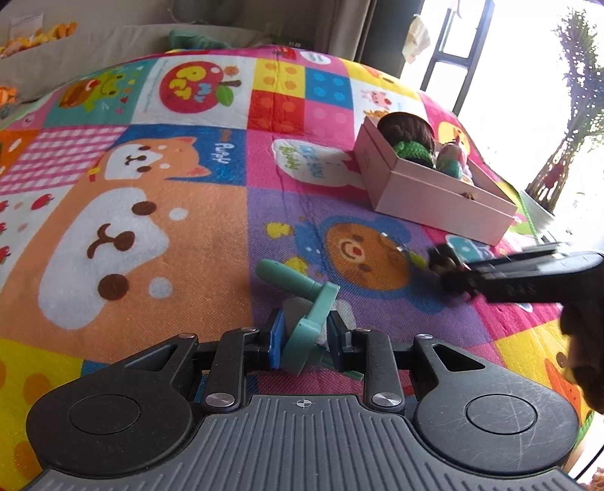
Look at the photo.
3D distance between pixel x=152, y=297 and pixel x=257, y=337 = 3.7 inches.
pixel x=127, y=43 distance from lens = 29.6 inches.
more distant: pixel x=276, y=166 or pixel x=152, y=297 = Pixel x=276, y=166.
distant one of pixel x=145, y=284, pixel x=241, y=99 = Pixel x=241, y=99.
